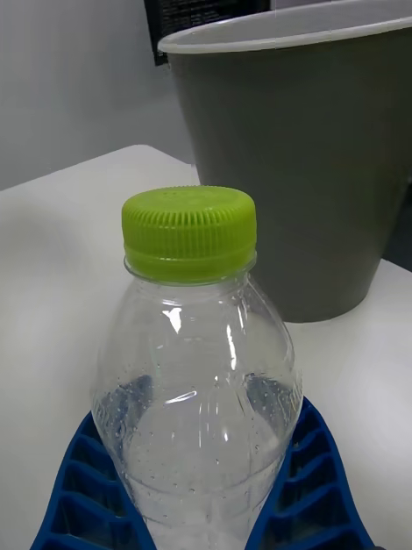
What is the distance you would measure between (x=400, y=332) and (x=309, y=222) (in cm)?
14.5

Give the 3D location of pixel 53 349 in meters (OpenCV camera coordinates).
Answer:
(-0.154, 0.076, 0.346)

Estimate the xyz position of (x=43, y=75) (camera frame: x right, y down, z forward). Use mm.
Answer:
(-648, -798, 1360)

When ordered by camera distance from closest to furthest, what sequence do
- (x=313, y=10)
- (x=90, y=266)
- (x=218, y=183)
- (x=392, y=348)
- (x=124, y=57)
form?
(x=218, y=183) < (x=392, y=348) < (x=313, y=10) < (x=90, y=266) < (x=124, y=57)

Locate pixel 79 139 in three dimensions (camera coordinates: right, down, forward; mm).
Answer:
(-576, -614, 1558)

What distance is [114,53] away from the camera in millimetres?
1479

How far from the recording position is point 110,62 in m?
1.485

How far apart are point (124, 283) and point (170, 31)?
4.044 feet

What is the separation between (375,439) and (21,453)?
266mm

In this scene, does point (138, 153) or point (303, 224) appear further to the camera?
point (138, 153)

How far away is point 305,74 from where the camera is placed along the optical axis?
0.178 meters

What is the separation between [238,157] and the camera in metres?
0.232

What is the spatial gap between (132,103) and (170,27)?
443 mm

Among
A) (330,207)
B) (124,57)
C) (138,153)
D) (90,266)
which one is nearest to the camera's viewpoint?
(330,207)

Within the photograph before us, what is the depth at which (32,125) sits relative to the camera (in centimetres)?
141.8

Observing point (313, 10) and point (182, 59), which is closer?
point (182, 59)

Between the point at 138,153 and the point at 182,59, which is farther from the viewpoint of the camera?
the point at 138,153

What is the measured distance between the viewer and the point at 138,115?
65.84 inches

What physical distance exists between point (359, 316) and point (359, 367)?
0.192ft

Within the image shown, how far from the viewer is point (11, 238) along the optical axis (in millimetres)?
540

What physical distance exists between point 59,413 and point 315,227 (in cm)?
25.7

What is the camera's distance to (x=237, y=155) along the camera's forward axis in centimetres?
23.2

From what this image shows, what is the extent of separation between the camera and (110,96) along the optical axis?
5.092ft
